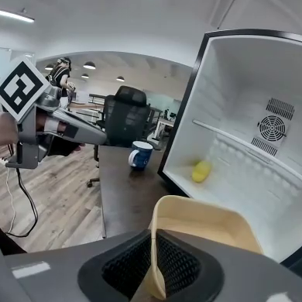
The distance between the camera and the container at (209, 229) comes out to 13.7cm.
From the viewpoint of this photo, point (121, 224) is 21.1cm away.
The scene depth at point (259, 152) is 18.8cm.
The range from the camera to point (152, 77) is 394.0cm.
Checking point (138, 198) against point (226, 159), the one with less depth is point (138, 198).
